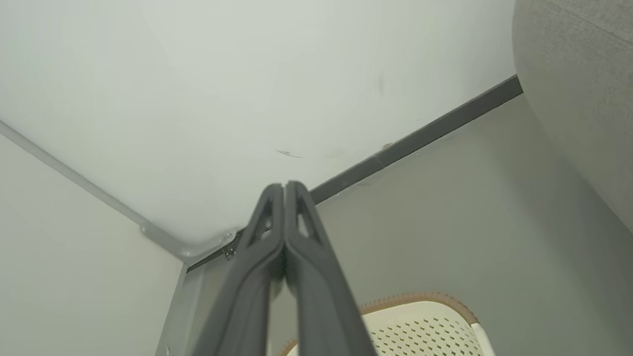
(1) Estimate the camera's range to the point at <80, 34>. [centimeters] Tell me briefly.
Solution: The point at <80, 34> lies at roughly 71 cm from the camera.
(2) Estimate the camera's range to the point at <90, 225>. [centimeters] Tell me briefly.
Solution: The point at <90, 225> lies at roughly 89 cm from the camera.
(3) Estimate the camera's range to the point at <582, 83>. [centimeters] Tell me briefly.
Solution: The point at <582, 83> lies at roughly 38 cm from the camera.
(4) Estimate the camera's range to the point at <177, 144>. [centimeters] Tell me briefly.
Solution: The point at <177, 144> lies at roughly 88 cm from the camera.
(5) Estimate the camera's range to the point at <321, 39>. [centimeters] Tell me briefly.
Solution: The point at <321, 39> lies at roughly 73 cm from the camera.
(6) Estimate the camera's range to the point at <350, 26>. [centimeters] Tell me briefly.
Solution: The point at <350, 26> lies at roughly 72 cm from the camera.
